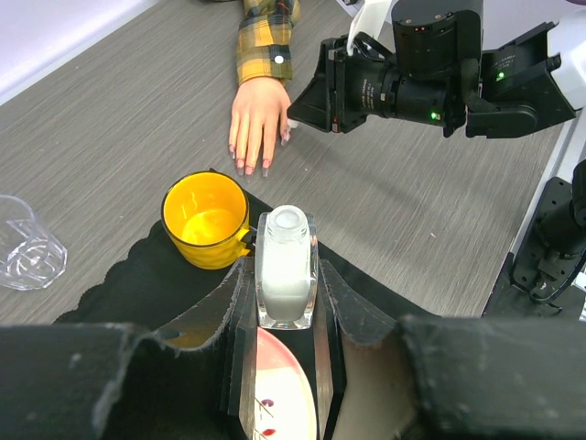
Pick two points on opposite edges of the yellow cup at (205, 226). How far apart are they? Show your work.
Physical span: about 10.8 cm
Edge pixels: (205, 171), (205, 269)
Span in pixels = 269 - 171 = 98 px
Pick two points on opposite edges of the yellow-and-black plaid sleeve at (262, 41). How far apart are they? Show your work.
Physical span: about 7.8 cm
Edge pixels: (238, 41), (288, 41)
Span in pixels = 288 - 238 = 50 px
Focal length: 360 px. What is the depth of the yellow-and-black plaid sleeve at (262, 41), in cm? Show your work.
Distance = focal length * physical span / span in pixels = 360 * 7.8 / 50 = 56.2 cm
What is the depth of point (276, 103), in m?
0.513
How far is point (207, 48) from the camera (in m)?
0.592
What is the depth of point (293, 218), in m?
0.115
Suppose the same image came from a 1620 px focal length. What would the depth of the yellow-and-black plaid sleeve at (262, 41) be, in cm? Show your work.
Distance = focal length * physical span / span in pixels = 1620 * 7.8 / 50 = 252.7 cm
